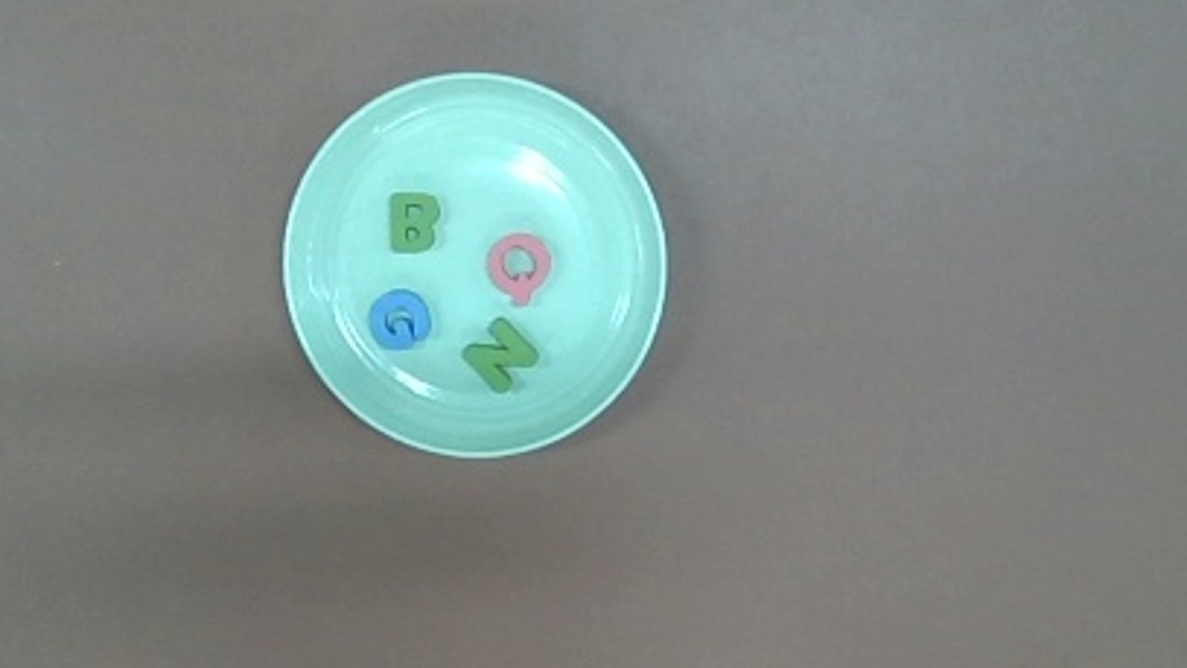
Prompt: Depth estimate for the green p-like letter located at (409, 211), please. Answer in meters. Format: JSON
Response: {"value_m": 0.599}

Prompt: Distance from the mint green plate located at (473, 234) to the green p-like letter located at (409, 211) in meters? Format: JSON
Response: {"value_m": 0.036}

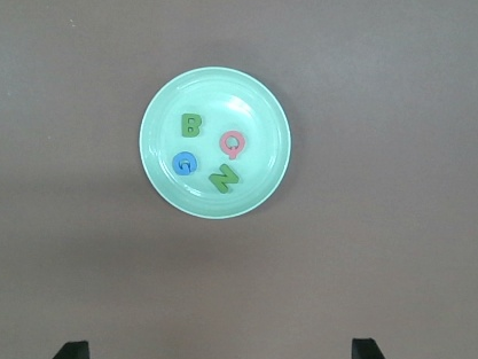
Prompt: Depth estimate for the mint green plate, please. Answer in meters. Format: JSON
Response: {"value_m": 0.601}

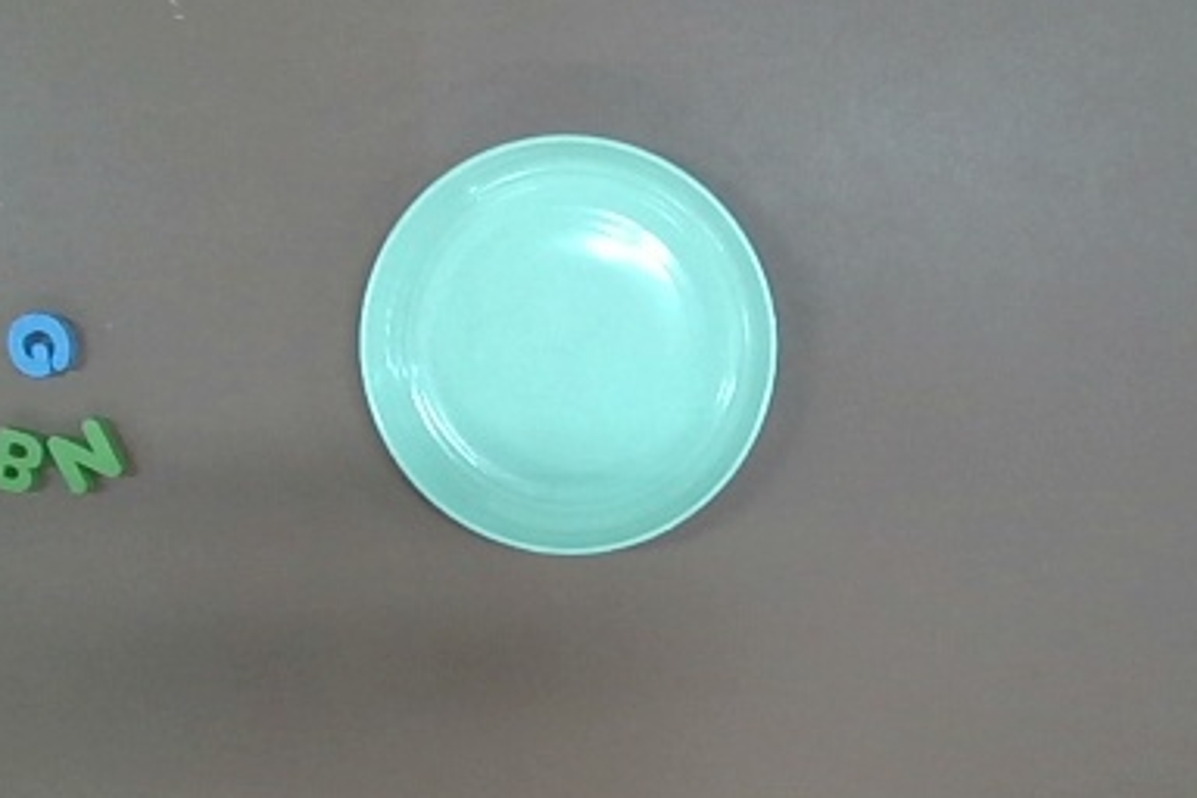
Prompt: Depth estimate for the mint green plate, please. Answer in meters. Format: JSON
Response: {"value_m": 0.592}

